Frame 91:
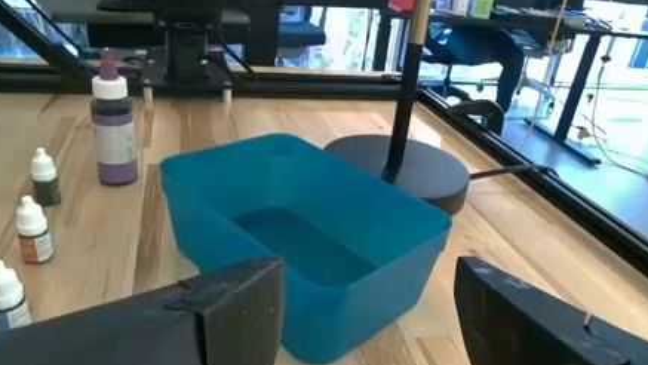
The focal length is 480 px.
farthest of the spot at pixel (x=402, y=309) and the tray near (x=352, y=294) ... The spot at pixel (x=402, y=309).
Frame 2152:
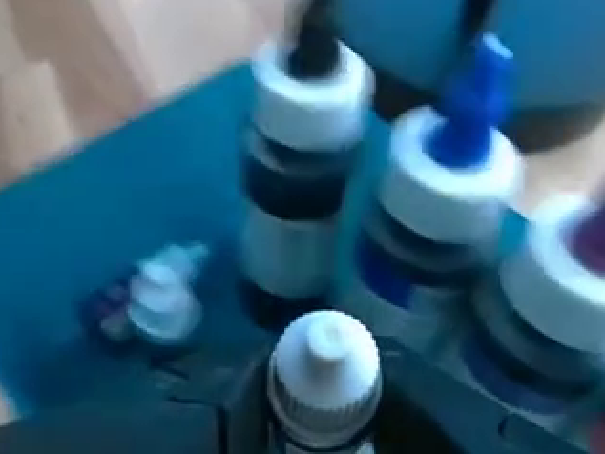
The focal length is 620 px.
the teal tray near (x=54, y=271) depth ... 7.1 inches.
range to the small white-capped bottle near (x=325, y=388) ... 3.3 inches.
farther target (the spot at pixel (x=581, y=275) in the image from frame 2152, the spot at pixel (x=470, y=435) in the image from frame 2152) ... The spot at pixel (x=581, y=275) in the image from frame 2152.
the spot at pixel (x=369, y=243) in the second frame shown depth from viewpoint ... 5.8 inches.
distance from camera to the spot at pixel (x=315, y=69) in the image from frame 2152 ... 5.8 inches.
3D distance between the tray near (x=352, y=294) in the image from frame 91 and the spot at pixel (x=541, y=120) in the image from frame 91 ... 145.0 inches.
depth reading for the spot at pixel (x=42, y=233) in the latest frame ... 6.8 inches.
